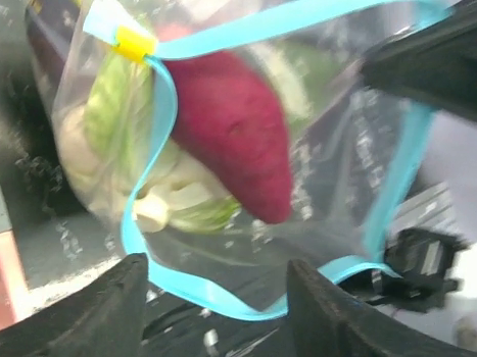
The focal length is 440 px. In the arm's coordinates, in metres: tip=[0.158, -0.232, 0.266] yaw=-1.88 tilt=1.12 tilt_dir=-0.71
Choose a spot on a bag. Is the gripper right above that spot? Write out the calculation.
Bag: at (212, 64)
Going straight down, the gripper lands at: (21, 261)
Gap right in the image ≈ 0.021 m
Gap up in the image ≈ 0.086 m
Image right, in the arm's axes = (cos(yaw), sin(yaw)) = (cos(-1.88), sin(-1.88)) = (-0.304, -0.953)
Image up, in the arm's axes = (-sin(yaw), cos(yaw)) = (0.953, -0.304)
Move = gap right · image right + gap up · image up = 0.021 · (-0.304, -0.953) + 0.086 · (0.953, -0.304) = (0.076, -0.046) m
Target = tip + move = (0.158, -0.232) + (0.076, -0.046) = (0.234, -0.278) m
Distance to move = √(0.076² + (-0.046)²) = 0.089 m
Lined up (within 0.02 m)? 0.089 ≥ 0.02, so no
